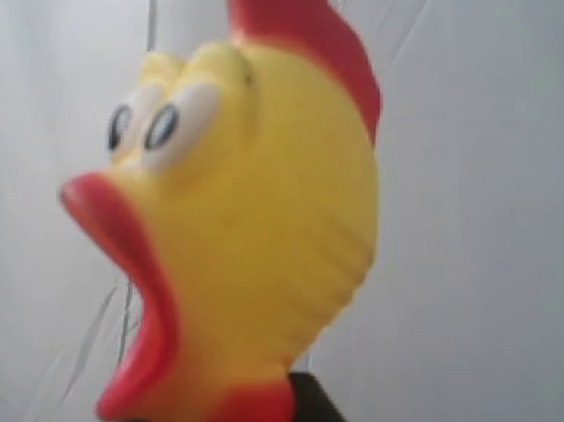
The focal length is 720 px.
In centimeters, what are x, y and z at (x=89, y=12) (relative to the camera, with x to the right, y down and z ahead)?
(-13.9, -14.3, 51.9)

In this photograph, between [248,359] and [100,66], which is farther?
[100,66]

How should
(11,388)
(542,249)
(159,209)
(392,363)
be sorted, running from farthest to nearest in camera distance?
(11,388), (392,363), (542,249), (159,209)

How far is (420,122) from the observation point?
438 millimetres

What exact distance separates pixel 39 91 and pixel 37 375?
243mm

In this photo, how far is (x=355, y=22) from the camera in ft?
1.449

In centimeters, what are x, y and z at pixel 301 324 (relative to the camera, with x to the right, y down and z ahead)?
(0.3, 1.5, 9.9)

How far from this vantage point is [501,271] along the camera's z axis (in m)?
0.438

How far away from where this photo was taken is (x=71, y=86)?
1.764 feet

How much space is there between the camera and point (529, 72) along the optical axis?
0.407 m

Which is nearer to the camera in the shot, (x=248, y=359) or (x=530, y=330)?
(x=248, y=359)

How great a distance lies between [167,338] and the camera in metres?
0.091

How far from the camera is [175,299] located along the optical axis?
9.1cm

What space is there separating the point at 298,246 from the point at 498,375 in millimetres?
391

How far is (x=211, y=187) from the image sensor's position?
92mm

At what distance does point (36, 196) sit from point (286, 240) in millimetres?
516

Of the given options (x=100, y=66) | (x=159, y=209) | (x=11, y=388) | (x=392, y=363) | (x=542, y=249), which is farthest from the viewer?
(x=11, y=388)

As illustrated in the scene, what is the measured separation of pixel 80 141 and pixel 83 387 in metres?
0.205

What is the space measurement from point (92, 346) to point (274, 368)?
1.674ft

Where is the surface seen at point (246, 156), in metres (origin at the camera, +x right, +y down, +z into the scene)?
(-0.005, -0.007, 0.093)

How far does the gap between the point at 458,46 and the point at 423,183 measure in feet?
0.266

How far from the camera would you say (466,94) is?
1.389 ft

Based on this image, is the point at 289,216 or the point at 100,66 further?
the point at 100,66
